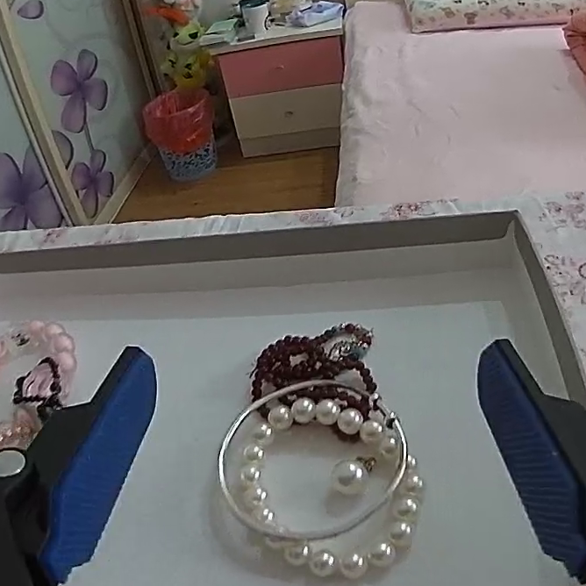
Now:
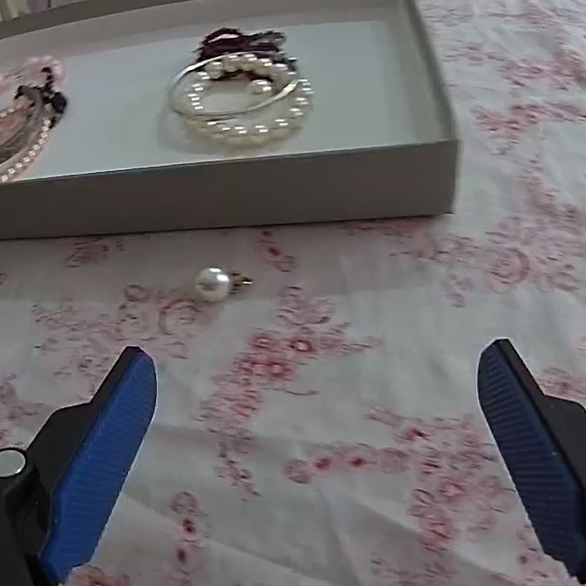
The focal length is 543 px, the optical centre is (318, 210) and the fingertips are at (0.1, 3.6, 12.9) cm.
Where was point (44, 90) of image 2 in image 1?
[48, 402]
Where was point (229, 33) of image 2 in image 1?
[296, 350]
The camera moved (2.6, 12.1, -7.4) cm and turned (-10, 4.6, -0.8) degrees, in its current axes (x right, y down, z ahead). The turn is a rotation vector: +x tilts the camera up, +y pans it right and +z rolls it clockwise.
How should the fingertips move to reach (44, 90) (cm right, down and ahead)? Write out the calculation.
In image 1: (48, 402)
Lens distortion: too large to triangulate
Depth ~ 29.2 cm
Right of the camera ~ -16.5 cm
Down from the camera ~ -7.2 cm
From the fingertips = (right, down, depth) - fingertips = (-16.5, -7.2, 29.2) - (0.1, 3.6, 12.9) = (-16.6, -10.8, 16.3) cm
Would the fingertips close on that exact spot? no
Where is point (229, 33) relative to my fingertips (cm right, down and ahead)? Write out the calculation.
In image 1: (296, 350)
Lens distortion: small
Corrected for the turn = (296, 350) rotated by (10, -4.6, 0.8) degrees = (252, 252)
Shift in y = 252 - 33 = 219 px
Pixels from centre = 252 - 210 = 42 px
Depth = (focal length * move down - pixels from centre * move ahead) / shift = (543 * 12.1 - 42 * (-7.4)) / 219 = (6570.3 - (-310.8)) / 219 = 6881.1 / 219 = 31.4 cm
Right of the camera ~ -5.4 cm
Down from the camera ~ -10.7 cm
From the fingertips = (right, down, depth) - fingertips = (-5.4, -10.7, 31.4) - (0.1, 3.6, 12.9) = (-5.5, -14.3, 18.5) cm
Would the fingertips close on that exact spot? no
